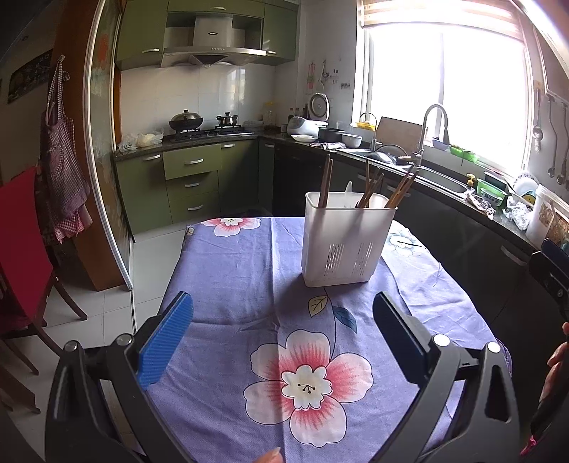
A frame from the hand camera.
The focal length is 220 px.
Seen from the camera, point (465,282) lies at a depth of 66 cm.
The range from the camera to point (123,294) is 114 cm.
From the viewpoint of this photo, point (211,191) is 184 cm away.
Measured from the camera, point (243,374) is 24 cm away.
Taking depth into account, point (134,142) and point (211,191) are 86 cm apart.
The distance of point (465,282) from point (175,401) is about 102 cm.
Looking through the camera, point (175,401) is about 19 cm away.
